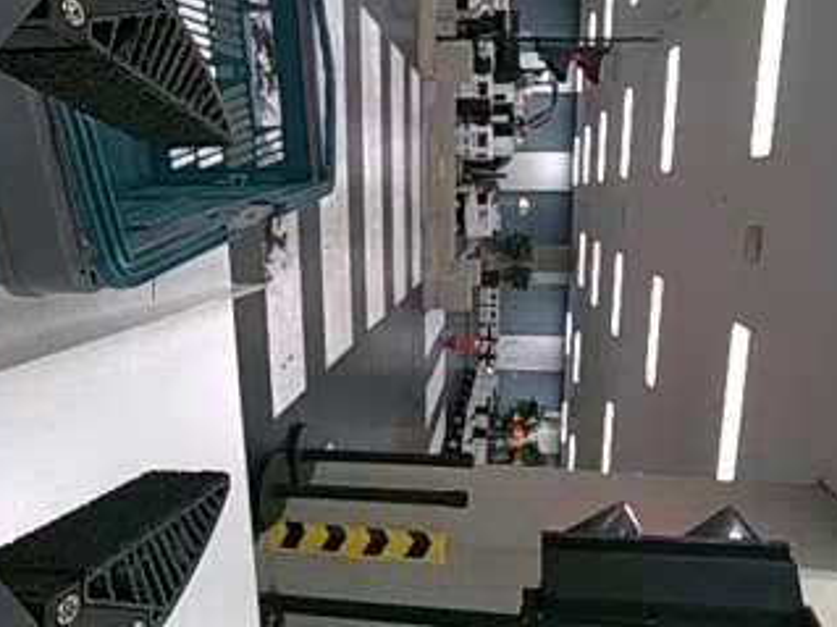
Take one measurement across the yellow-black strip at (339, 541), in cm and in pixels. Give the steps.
Real size ≈ 78.2 cm
Edges: (268, 538), (444, 546)
Size in the image = √((444 − 268)² + (546 − 538)²) = 176 px
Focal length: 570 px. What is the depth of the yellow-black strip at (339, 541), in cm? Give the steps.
Depth = focal length × real size ÷ size in the image = 570 × 78.2 ÷ 176 = 253.3 cm
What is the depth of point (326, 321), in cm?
325.7
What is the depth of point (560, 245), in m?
11.16
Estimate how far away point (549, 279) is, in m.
11.22
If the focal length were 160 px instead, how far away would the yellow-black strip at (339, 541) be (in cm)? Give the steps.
Depth = focal length × real size ÷ size in the image = 160 × 78.2 ÷ 176 = 71.1 cm
